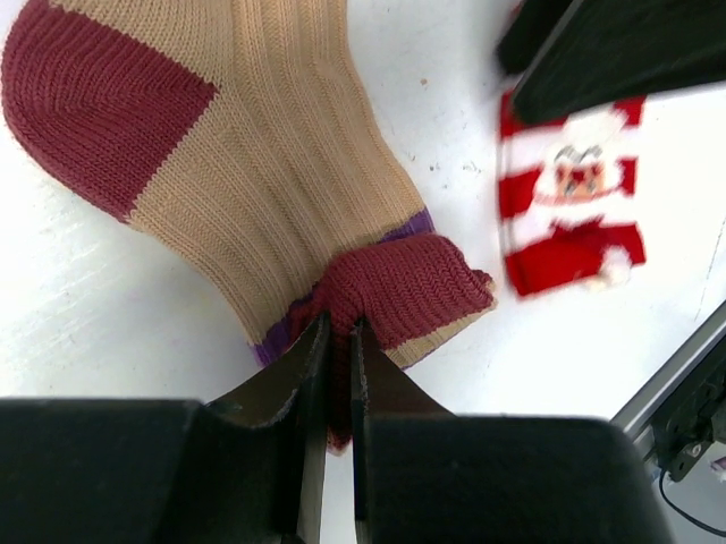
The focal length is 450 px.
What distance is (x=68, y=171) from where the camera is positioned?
0.360 ft

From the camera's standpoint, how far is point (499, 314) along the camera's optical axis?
209 mm

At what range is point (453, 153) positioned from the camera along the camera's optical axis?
177mm

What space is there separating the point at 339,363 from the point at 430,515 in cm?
10.0

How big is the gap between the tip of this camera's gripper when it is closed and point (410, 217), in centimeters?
4.6

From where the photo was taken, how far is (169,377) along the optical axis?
14.1 centimetres

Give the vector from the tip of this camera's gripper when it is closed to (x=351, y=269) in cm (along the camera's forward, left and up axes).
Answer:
(-0.8, -0.3, 1.9)

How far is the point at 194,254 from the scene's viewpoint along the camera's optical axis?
0.129 metres

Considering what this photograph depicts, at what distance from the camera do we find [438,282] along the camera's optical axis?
0.143 meters

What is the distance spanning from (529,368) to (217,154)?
0.183 metres

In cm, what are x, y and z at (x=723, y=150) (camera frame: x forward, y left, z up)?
(27.3, -22.5, 7.8)

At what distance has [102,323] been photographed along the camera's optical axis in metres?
0.128

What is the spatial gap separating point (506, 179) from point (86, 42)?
15.2cm

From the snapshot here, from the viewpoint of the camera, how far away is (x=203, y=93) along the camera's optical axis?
0.123 metres

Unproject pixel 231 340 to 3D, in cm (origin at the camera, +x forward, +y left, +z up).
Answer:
(14.9, 4.3, -2.2)

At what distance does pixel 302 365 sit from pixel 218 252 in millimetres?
51

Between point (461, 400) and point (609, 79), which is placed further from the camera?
point (461, 400)

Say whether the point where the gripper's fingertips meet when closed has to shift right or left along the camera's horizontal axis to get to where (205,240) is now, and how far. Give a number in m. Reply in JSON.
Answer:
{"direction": "left", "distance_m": 0.040}

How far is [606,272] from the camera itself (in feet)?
0.687

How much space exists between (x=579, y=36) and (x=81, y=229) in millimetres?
151

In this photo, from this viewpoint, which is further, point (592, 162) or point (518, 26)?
point (592, 162)

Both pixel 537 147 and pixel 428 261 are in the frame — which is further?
pixel 537 147

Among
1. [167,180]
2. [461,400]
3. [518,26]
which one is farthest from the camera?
[461,400]

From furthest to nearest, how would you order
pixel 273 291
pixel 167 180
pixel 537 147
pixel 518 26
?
pixel 537 147 → pixel 518 26 → pixel 273 291 → pixel 167 180

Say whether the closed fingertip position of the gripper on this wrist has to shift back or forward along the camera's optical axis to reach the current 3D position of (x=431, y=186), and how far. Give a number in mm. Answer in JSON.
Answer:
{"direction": "forward", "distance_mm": 26}

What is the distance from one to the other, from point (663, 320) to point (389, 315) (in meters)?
0.234

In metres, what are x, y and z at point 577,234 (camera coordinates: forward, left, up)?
(0.206, -0.101, 0.019)
